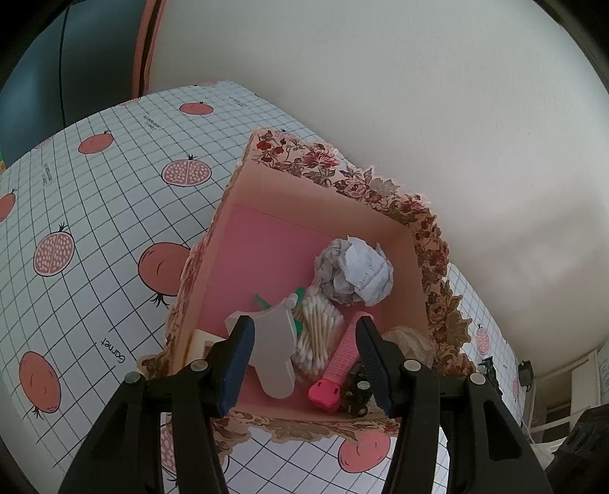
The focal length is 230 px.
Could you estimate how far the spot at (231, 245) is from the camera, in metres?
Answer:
about 0.250 metres
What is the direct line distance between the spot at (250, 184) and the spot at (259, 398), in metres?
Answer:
about 0.222 metres
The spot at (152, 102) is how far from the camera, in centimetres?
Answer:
about 33.3 centimetres
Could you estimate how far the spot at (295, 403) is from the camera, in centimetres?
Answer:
about 19.2 centimetres
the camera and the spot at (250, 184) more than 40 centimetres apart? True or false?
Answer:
false
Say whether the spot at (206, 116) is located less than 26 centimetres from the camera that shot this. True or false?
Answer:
false
